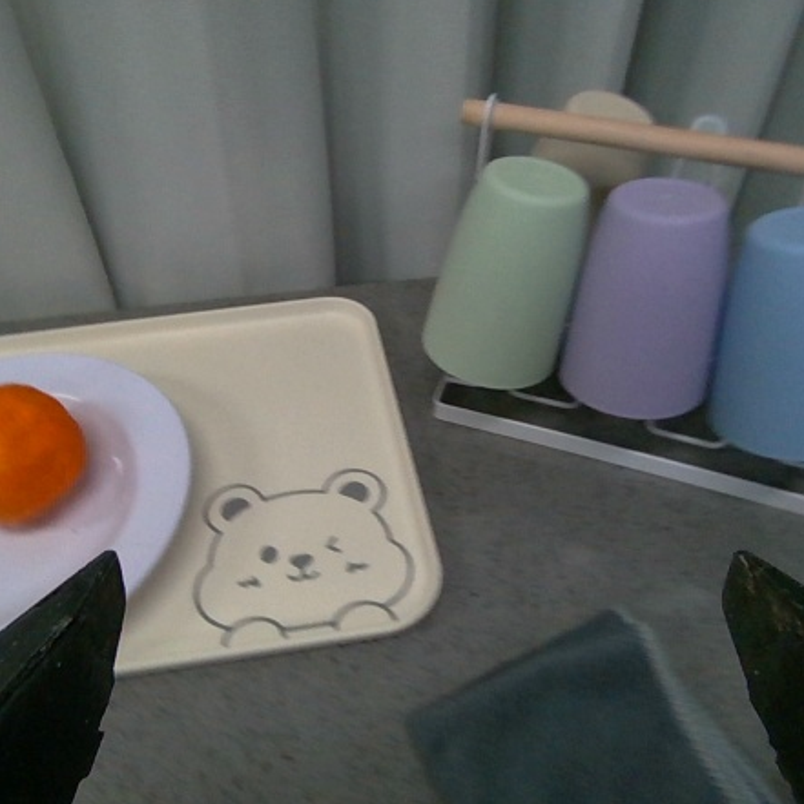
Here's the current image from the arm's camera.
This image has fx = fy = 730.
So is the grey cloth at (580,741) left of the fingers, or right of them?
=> Hmm, right.
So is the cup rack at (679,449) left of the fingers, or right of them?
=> Hmm, right.
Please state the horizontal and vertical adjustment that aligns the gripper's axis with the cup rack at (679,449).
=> Move the gripper 18.5 cm right and 16.5 cm down.
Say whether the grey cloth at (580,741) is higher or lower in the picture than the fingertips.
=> In the picture, the grey cloth at (580,741) appears lower than the fingertips.
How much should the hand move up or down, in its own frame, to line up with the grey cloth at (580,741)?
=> Shift 21.1 cm down.
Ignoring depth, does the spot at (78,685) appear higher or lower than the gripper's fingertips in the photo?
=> The spot at (78,685) is lower in the photo.
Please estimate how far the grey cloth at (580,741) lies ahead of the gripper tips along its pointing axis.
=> I'd say 12.2 cm.
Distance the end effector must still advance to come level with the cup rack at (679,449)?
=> Estimated 28.2 cm.
